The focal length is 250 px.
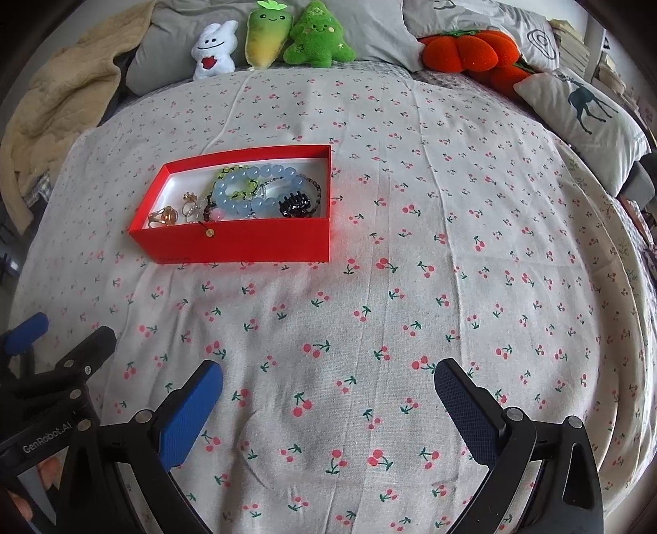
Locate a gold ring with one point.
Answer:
(164, 216)

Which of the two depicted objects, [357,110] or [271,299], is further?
[357,110]

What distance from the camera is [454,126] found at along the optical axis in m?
0.304

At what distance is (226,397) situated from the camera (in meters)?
0.162

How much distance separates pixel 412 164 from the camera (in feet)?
0.901

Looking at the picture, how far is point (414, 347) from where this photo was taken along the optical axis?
17.9cm

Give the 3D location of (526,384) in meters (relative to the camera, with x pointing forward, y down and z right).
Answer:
(0.159, 0.082, 0.170)

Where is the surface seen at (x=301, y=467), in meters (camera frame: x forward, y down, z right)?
(0.134, 0.115, -0.019)

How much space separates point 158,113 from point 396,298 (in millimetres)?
525

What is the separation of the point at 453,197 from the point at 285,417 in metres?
0.272

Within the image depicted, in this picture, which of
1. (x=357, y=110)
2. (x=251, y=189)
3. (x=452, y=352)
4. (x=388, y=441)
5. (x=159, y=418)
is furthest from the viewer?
(x=357, y=110)

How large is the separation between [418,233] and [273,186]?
0.141 m

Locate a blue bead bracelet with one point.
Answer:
(246, 192)

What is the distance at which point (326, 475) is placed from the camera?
0.431 feet

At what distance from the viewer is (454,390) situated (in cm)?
8.5

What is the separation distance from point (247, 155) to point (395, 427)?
0.260 m

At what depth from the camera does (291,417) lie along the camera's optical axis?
0.156m

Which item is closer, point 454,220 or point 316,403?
point 316,403

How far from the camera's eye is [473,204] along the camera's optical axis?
0.246 m
